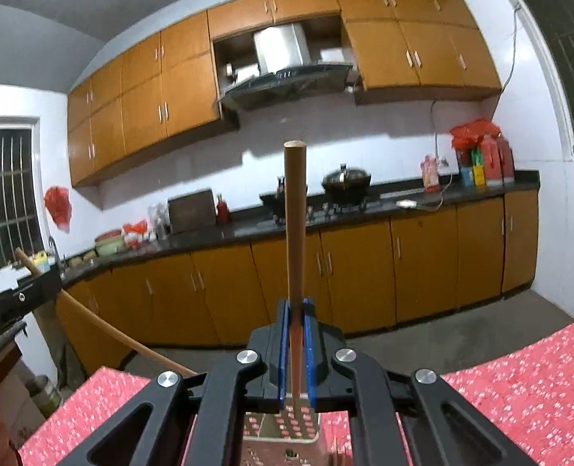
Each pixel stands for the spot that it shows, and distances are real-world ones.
**Say how far the spot at (93, 244) is from the spot at (488, 157). Tell me briefly.**
Roughly 3.38 m.

**how far away is the spot at (471, 88) from the spot at (493, 321)
Tell me briefly.**
Roughly 1.57 m in a straight line.

**3 m — is the spot at (109, 163) closer than that to the camera? Return a boolean.**
true

**Work out how far the spot at (488, 157) is from the camera's viewpoint. Tell me briefly.**
It's 1.29 m away.

